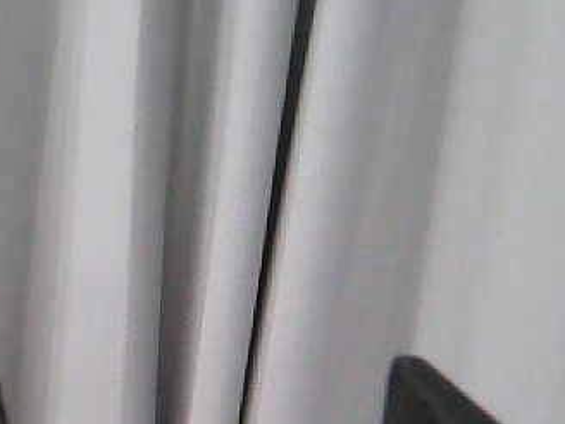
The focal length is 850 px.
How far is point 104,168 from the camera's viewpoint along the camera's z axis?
59.2 cm

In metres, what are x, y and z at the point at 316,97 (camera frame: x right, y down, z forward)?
(0.022, -0.078, 0.579)

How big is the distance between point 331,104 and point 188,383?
232mm

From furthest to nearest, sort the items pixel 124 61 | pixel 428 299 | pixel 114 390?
1. pixel 428 299
2. pixel 114 390
3. pixel 124 61

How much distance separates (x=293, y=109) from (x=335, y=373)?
0.642 ft

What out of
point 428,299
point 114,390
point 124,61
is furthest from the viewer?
point 428,299

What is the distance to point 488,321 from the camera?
0.64 metres

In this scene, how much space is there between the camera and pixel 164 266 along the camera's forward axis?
63.4 cm

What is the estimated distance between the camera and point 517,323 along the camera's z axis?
63.0cm

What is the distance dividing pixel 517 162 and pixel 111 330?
1.025ft

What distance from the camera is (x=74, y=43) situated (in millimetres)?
616

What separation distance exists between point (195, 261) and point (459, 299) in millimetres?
197

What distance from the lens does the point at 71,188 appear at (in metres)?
0.62

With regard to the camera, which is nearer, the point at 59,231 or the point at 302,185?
the point at 302,185

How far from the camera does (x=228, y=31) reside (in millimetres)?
594

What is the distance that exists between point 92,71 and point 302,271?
0.20 m

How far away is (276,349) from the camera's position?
0.61m

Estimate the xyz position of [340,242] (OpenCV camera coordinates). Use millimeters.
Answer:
(40, 21, 611)

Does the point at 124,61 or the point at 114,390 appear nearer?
the point at 124,61

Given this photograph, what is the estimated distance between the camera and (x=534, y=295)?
2.046 ft

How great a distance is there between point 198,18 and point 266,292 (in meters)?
0.21

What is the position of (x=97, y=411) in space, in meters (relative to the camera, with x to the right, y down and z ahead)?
(-0.138, 0.149, 0.625)
